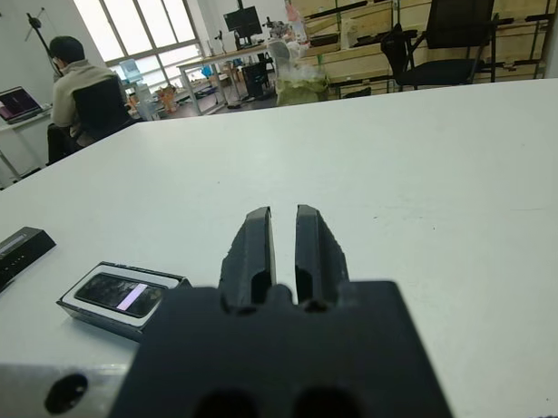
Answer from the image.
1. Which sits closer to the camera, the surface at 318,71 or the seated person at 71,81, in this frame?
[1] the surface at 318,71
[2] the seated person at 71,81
2
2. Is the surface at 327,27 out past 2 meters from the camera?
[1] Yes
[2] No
1
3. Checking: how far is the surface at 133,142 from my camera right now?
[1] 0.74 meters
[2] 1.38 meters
1
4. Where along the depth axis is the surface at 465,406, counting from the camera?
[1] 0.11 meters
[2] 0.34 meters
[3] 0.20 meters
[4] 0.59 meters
1
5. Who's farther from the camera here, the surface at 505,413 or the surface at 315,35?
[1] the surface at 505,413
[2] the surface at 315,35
2
